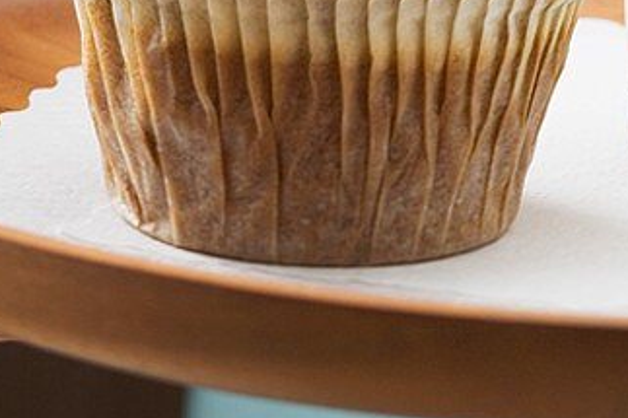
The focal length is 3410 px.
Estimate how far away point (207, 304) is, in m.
0.436
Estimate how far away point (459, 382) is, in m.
0.431
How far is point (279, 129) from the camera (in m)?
0.497
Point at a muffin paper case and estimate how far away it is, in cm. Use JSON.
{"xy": [314, 86], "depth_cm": 50.1}
